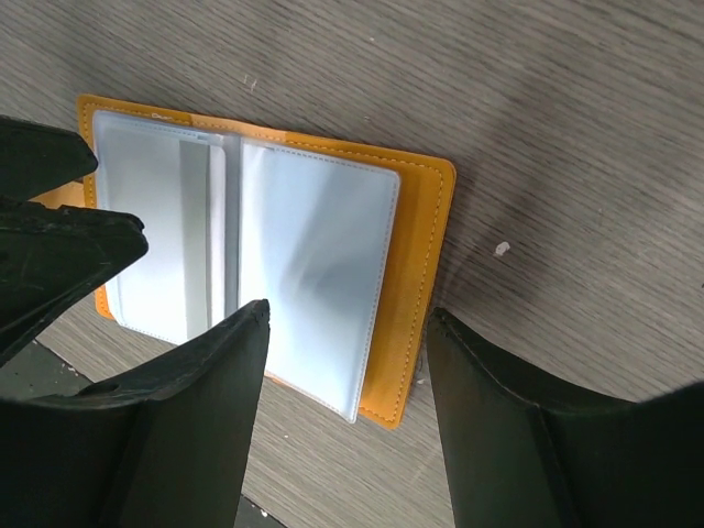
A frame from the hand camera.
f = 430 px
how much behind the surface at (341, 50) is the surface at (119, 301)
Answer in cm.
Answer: 6.1 cm.
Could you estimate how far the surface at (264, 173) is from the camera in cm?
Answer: 15.0 cm.
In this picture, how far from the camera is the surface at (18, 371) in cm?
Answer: 26.6 cm.
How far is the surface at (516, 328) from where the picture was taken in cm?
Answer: 14.7 cm.
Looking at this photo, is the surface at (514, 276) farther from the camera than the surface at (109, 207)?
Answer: No.
